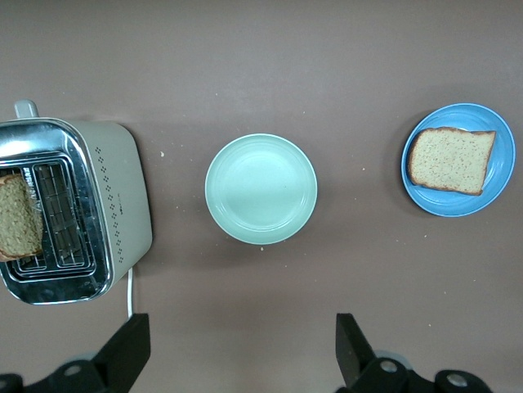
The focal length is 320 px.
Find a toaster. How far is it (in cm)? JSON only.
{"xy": [80, 168], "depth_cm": 39.8}
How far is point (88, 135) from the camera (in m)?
0.42
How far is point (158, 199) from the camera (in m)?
0.59
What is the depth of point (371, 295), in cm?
63.0
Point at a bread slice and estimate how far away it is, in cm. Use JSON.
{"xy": [449, 157], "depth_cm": 55.0}
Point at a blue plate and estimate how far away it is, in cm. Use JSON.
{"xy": [467, 116], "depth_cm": 54.8}
